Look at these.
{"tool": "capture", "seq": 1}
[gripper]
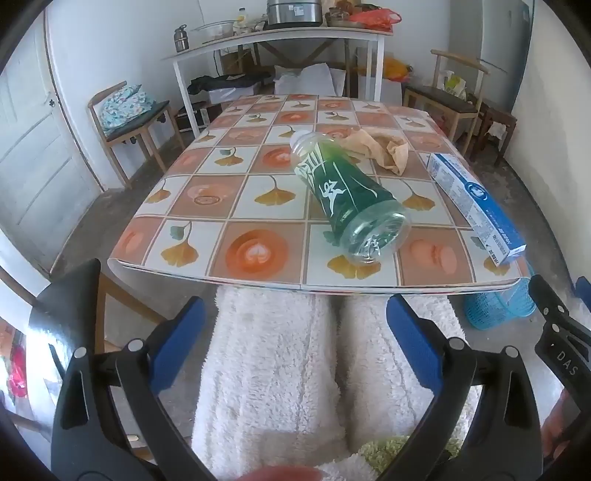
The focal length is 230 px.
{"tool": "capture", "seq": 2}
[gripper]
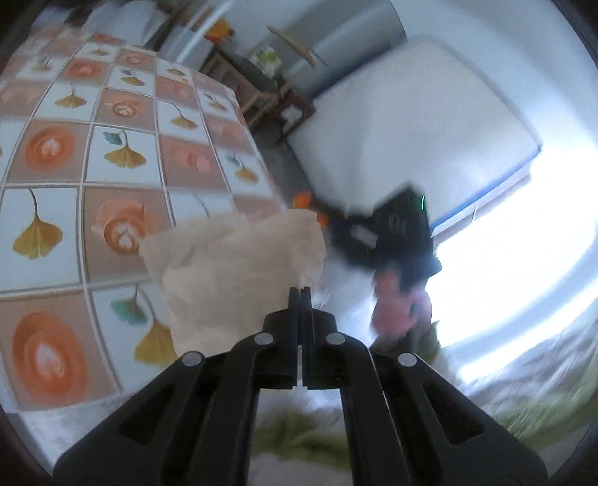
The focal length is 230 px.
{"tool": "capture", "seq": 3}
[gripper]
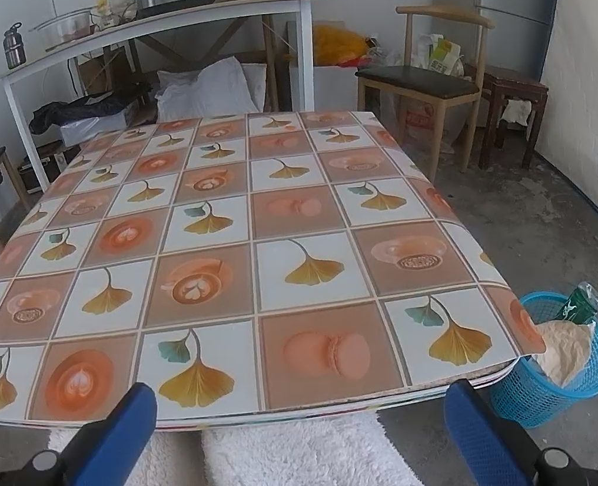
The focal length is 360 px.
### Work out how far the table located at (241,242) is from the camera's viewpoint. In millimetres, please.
About 357 millimetres from the camera.

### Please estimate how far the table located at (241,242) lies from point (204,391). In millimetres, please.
~167 millimetres

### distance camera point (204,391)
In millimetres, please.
The camera is 225 millimetres from point (204,391).

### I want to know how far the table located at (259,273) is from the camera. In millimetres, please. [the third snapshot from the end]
The depth is 221 millimetres.

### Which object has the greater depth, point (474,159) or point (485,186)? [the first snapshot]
Point (474,159) is more distant.

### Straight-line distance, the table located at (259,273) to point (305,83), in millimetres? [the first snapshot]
The distance is about 1528 millimetres.

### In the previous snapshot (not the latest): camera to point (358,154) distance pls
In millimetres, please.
Roughly 1628 millimetres from the viewpoint.

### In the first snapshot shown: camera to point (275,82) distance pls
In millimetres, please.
It's about 1191 millimetres away.

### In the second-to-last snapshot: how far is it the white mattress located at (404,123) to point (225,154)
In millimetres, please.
~1602 millimetres

